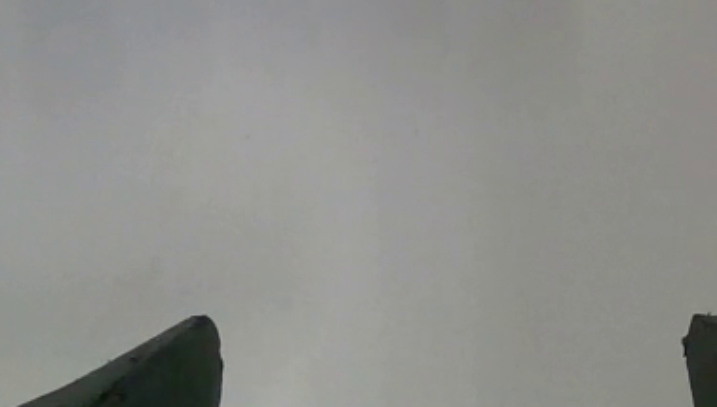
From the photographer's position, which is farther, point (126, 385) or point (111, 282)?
point (111, 282)

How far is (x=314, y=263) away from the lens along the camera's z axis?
213mm

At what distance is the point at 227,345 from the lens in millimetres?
210

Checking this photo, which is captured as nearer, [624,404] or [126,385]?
[126,385]

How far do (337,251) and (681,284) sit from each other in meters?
0.098

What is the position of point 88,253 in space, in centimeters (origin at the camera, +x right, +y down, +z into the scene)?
(-6.5, 1.3, 20.7)

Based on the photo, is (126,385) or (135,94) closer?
(126,385)

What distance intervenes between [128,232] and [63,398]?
10.5cm

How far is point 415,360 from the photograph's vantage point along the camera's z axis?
21.4cm

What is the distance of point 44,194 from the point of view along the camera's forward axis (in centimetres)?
20.7

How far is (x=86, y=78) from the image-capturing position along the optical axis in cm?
20.9

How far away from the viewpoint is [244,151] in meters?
0.212

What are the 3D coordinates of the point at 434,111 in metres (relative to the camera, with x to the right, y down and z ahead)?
(0.021, -0.024, 0.217)

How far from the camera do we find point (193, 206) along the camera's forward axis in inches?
8.28

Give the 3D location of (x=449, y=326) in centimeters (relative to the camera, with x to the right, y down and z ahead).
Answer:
(2.5, 3.3, 21.5)

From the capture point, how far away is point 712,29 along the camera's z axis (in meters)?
0.227

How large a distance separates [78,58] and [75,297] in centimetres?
5.8

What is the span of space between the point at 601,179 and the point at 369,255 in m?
0.068

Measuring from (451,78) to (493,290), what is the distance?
58 millimetres

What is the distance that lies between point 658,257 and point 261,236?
0.110m

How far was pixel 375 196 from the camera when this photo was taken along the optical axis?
21.5cm
